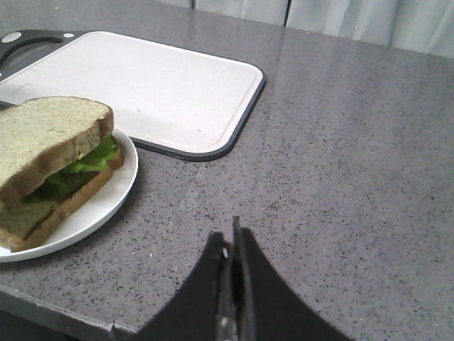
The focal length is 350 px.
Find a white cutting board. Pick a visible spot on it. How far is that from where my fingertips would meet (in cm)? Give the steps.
Where the fingertips would meet: at (233, 258), depth ≈ 11.7 cm
White cutting board: at (181, 102), depth ≈ 44.5 cm
Ahead = object depth − fingertip depth = 44.5 − 11.7 = 32.8 cm
Right of the fingertips ≈ -5.8 cm
Down from the fingertips ≈ -10.8 cm
Distance = √(ahead² + right² + down²) = √(32.8² + (-5.8)² + (-10.8)²) = 35.0 cm
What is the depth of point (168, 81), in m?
0.484
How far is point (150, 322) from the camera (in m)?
0.067
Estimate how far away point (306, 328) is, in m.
0.063
